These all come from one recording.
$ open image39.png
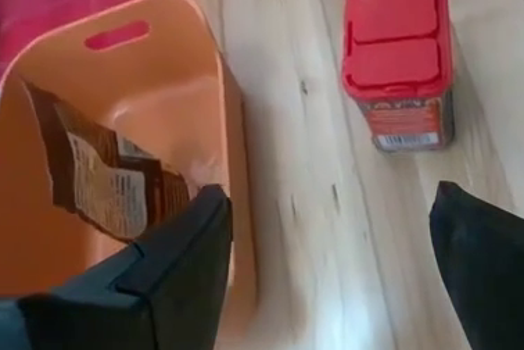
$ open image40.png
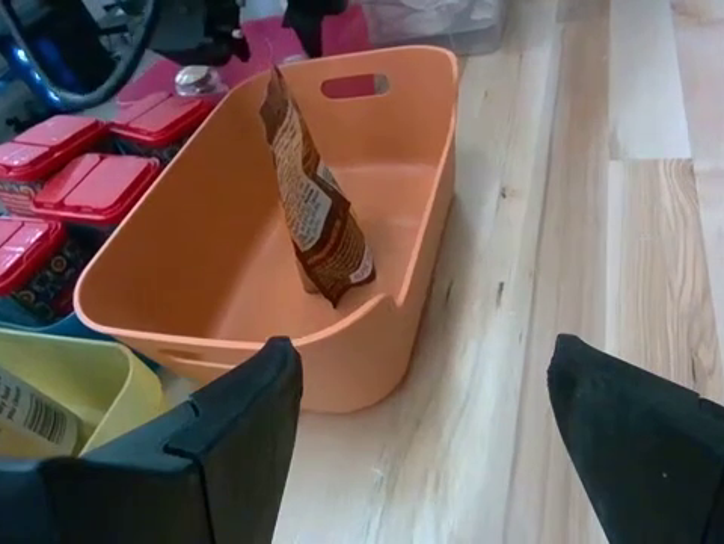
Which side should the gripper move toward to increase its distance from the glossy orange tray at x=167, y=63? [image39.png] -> right
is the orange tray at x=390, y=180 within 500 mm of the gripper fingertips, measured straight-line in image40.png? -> yep
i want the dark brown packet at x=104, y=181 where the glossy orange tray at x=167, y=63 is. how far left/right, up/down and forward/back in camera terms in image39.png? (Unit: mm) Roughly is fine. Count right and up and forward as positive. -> +5, +71, +94
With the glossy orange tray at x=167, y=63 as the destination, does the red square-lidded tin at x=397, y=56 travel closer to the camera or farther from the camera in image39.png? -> farther
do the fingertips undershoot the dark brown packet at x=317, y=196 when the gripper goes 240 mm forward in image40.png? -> nope
